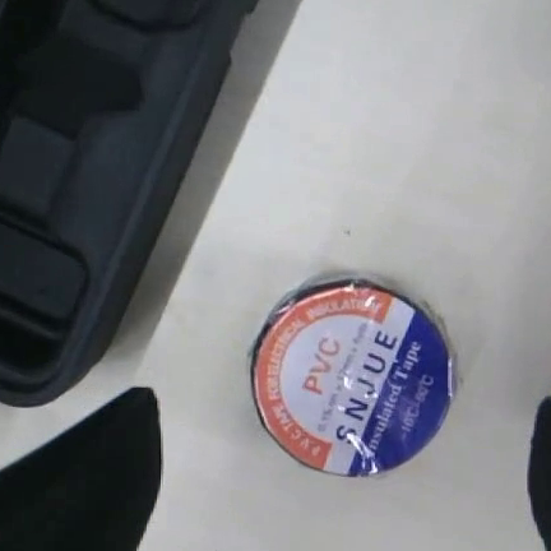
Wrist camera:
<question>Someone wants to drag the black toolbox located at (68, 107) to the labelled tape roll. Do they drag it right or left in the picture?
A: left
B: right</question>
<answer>B</answer>
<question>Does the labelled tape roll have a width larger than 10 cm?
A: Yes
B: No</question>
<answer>B</answer>
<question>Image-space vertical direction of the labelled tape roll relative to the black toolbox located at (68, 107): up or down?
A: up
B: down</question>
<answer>B</answer>
